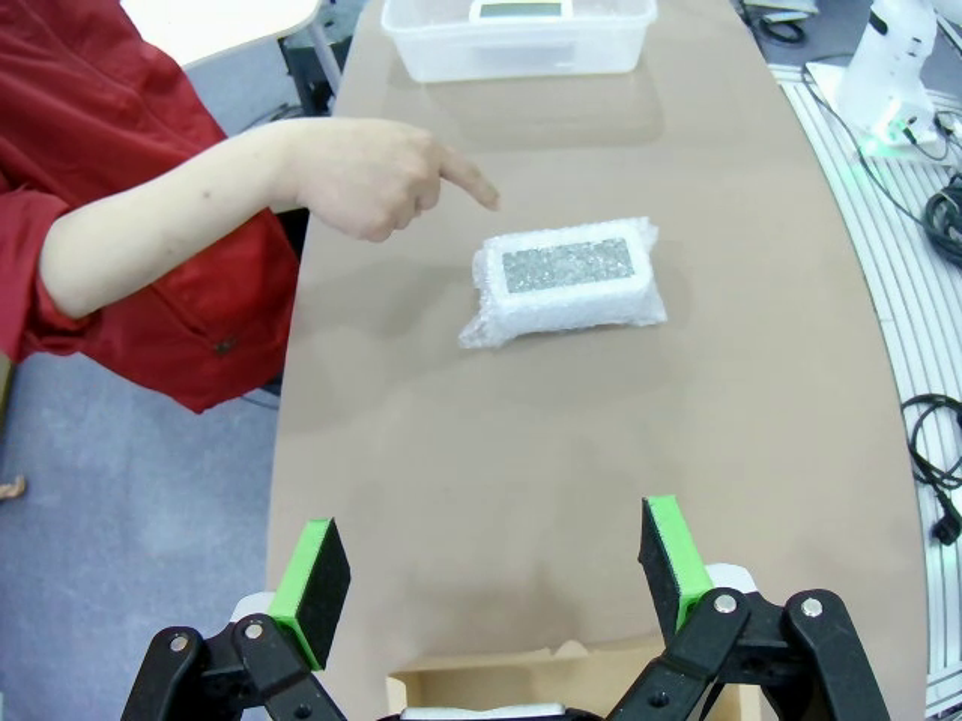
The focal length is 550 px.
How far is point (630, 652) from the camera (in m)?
0.378
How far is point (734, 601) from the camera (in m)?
0.091
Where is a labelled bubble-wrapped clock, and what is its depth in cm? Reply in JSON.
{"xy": [570, 280], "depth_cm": 44.7}
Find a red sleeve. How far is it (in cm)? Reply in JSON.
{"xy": [33, 268], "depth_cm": 32.3}
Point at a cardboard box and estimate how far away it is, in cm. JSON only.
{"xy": [496, 661], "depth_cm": 36.6}
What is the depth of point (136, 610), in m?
1.335
